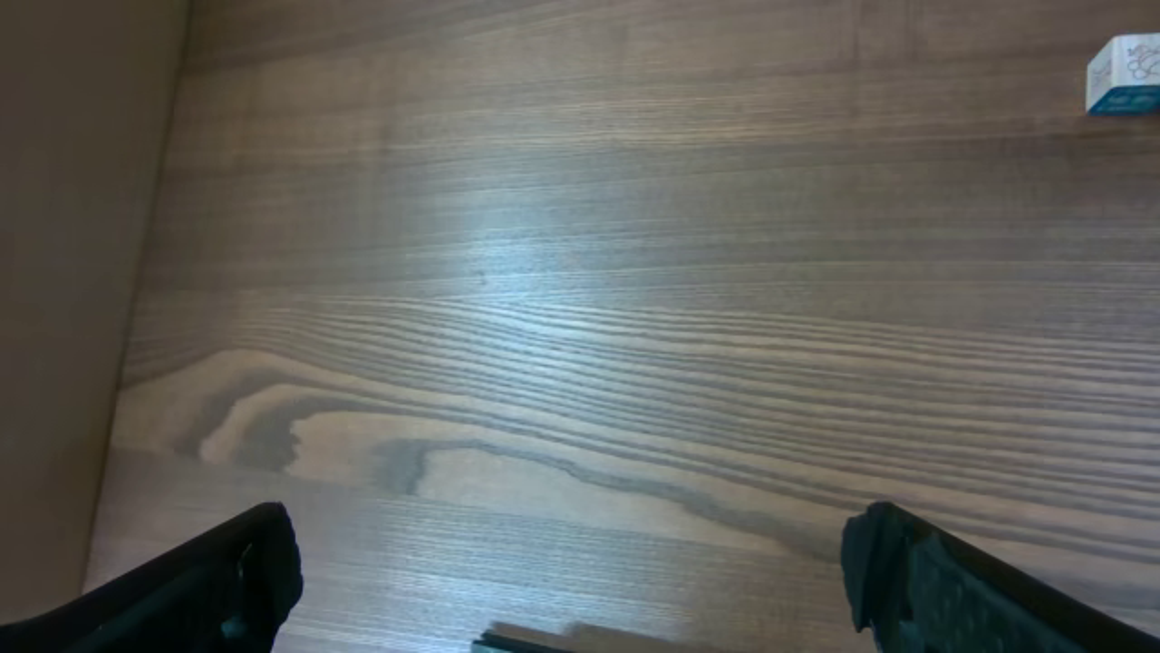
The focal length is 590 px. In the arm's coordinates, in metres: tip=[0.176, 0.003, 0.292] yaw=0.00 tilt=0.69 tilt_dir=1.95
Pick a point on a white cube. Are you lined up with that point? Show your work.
White cube: pixel (1126, 64)
Going straight down, the gripper lands at: (717, 460)
Offset right in the picture ~ 0.230 m
Offset up in the picture ~ 0.219 m
Picture right, in the arm's axes = (cos(yaw), sin(yaw)) = (cos(0.00), sin(0.00)) = (1.000, 0.000)
Picture up, in the arm's axes = (-sin(yaw), cos(yaw)) = (0.000, 1.000)
Move = offset right * picture right + offset up * picture up = 0.230 * (1.000, 0.000) + 0.219 * (0.000, 1.000) = (0.230, 0.219) m
New position = tip + move = (0.176, 0.003) + (0.230, 0.219) = (0.406, 0.222) m
Distance to move = sqrt(0.230**2 + 0.219**2) = 0.318 m
Lined up (within 0.02 m)? 0.318 >= 0.02, so no
